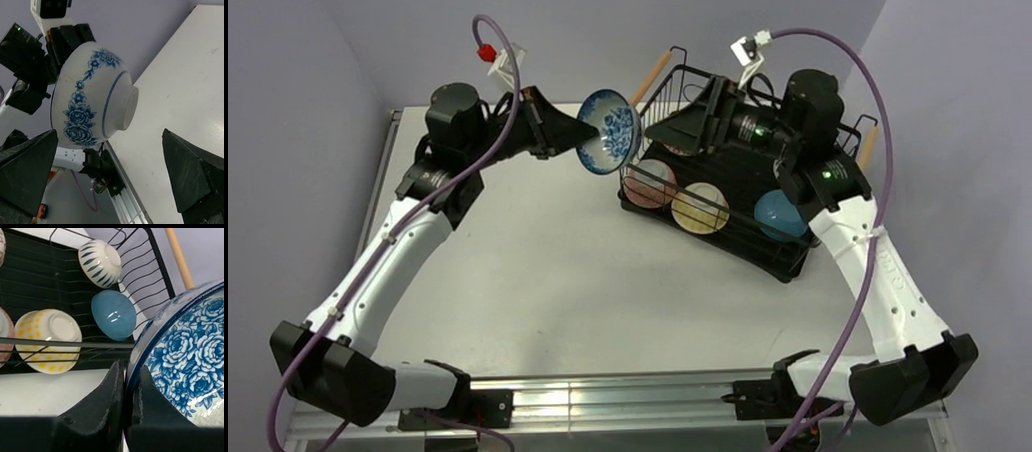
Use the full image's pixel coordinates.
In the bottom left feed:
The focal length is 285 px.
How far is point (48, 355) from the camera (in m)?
0.446
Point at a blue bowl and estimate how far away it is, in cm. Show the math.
Pixel: (114, 314)
Edge pixels: (97, 293), (131, 334)
Size in the image = sqrt((131 - 97)^2 + (334 - 293)^2) = 53 px
Physical size: about 11.2 cm
Depth = focal length * physical size / size in the image = 285 * 11.2 / 53 = 60.2 cm
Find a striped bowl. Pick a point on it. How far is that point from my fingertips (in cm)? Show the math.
Where the fingertips would meet: at (133, 369), depth: about 14.9 cm
Striped bowl: at (100, 263), depth: about 60.6 cm
Forward = object depth - fingertip depth = 60.6 - 14.9 = 45.7 cm
Right of the fingertips: about -8.9 cm
Down from the fingertips: about -17.3 cm
Distance = sqrt(forward^2 + right^2 + down^2) = sqrt(45.7^2 + (-8.9)^2 + (-17.3)^2) = 49.7 cm
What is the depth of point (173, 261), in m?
0.763
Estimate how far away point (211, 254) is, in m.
0.716
